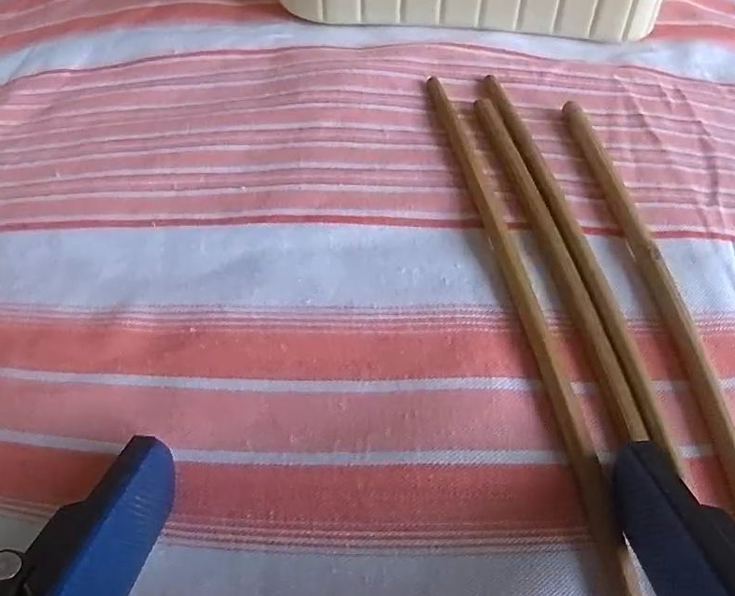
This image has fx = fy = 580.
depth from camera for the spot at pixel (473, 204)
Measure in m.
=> 0.15 m
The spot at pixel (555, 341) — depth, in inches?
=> 5 in
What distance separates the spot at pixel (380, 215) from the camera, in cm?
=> 15 cm
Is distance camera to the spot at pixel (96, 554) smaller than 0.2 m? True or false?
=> True
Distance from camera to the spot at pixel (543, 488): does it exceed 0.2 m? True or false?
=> False
